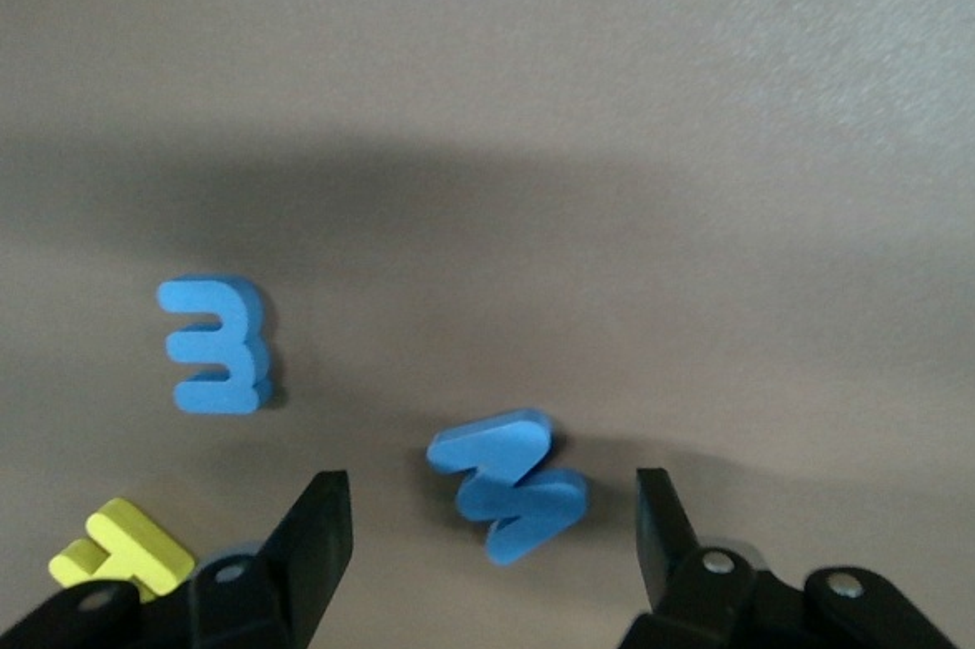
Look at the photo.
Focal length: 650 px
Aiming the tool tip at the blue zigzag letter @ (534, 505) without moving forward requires 1 cm right and 0 cm down.
